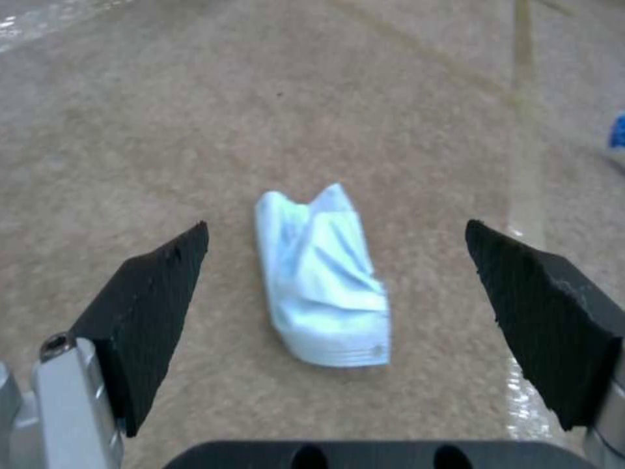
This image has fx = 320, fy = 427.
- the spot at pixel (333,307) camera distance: 0.211 meters.
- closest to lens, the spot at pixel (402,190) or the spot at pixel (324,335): The spot at pixel (324,335).
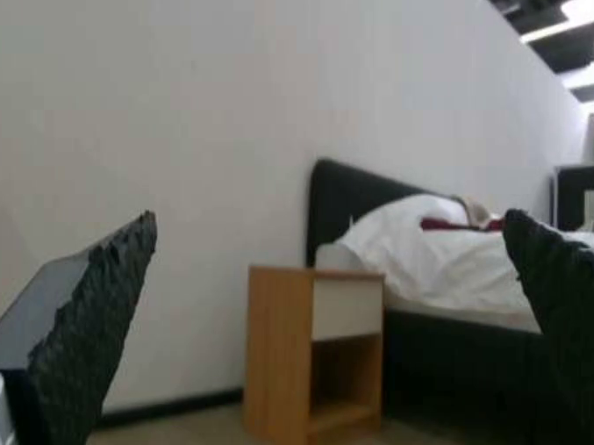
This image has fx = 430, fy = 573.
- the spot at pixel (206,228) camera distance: 1.594 meters.
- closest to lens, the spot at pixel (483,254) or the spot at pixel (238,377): The spot at pixel (483,254).
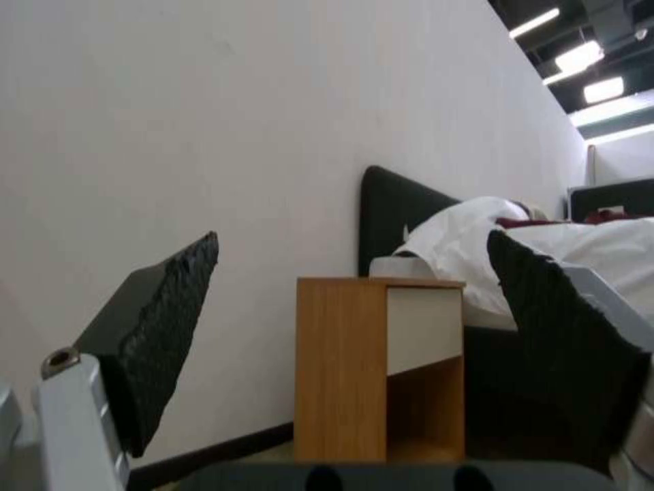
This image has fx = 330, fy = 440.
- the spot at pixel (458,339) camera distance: 0.935 meters.
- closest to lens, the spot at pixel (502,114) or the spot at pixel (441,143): The spot at pixel (441,143).
